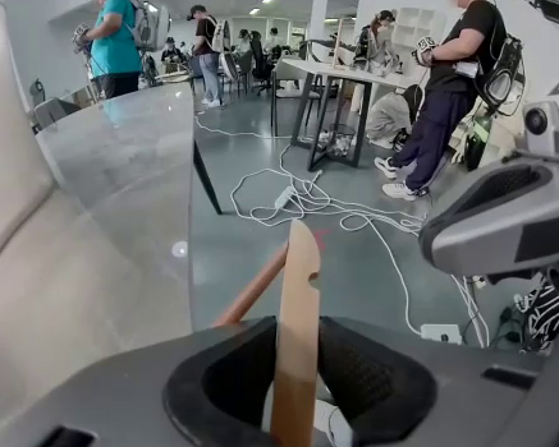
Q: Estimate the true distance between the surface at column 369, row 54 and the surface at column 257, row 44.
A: 197.0 centimetres
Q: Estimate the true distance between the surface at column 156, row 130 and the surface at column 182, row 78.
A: 373.8 centimetres
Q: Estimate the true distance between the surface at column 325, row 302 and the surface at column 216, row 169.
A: 131.0 centimetres
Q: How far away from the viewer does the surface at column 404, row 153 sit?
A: 127.5 centimetres
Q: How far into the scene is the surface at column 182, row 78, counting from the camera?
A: 271.0 centimetres
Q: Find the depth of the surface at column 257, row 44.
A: 269.8 centimetres
